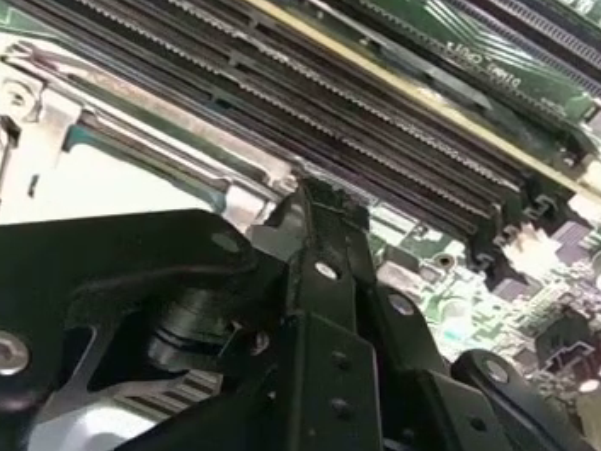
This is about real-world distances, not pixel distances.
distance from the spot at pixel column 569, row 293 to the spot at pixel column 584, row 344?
0.014 metres.
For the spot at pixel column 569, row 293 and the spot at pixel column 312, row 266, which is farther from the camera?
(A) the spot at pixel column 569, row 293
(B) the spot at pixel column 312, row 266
(A)
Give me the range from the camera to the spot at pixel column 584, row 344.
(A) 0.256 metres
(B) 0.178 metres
(B)
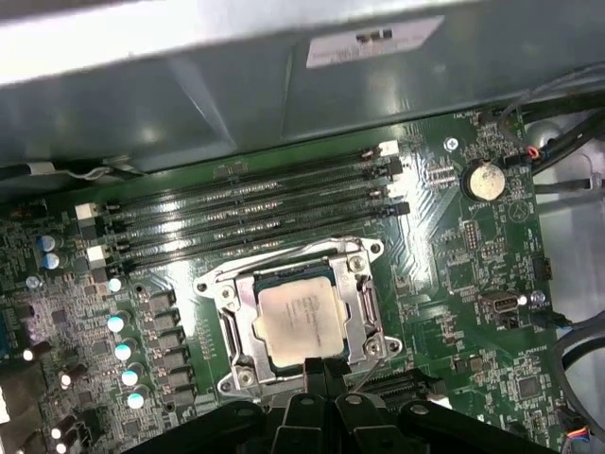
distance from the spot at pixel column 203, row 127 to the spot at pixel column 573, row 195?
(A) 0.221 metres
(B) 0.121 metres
(A)
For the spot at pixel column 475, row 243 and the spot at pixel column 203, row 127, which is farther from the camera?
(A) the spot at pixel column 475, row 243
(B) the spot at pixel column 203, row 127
(A)
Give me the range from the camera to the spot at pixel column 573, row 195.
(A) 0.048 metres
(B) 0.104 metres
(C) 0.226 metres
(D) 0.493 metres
(C)
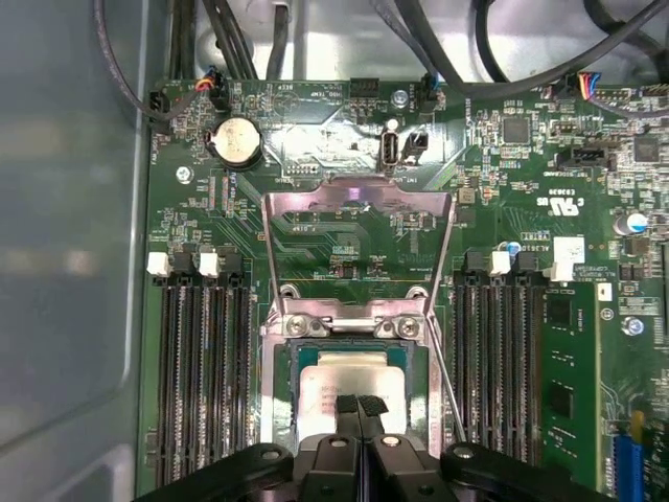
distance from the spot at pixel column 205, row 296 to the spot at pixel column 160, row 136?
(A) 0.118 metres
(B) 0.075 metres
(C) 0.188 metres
(B)
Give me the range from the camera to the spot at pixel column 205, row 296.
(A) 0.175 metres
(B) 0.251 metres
(A)
